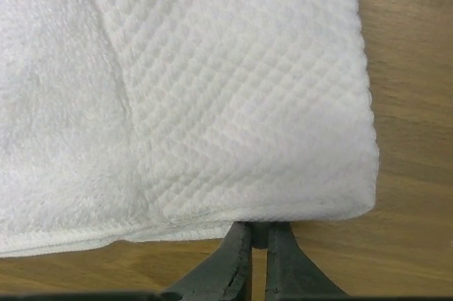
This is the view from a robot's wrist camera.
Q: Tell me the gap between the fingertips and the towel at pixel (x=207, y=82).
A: The towel at pixel (x=207, y=82) is 2.4 inches away.
